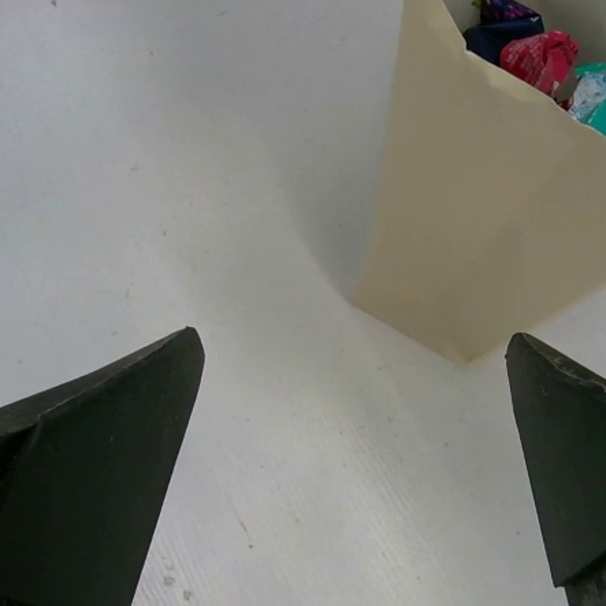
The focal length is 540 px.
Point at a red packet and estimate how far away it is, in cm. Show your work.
Pixel: (538, 59)
Opposite edges: (516, 39), (569, 71)
Size in pixels = sqrt((569 - 516)^2 + (71 - 39)^2) = 62 px
True size: about 3.4 cm
Distance from the camera = focal length * true size / size in pixels = 540 * 3.4 / 62 = 29.6 cm
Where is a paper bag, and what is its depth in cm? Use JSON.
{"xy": [515, 212], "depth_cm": 26.1}
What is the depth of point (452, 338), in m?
0.410
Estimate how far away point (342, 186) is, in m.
0.477
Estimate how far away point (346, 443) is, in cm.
40.0
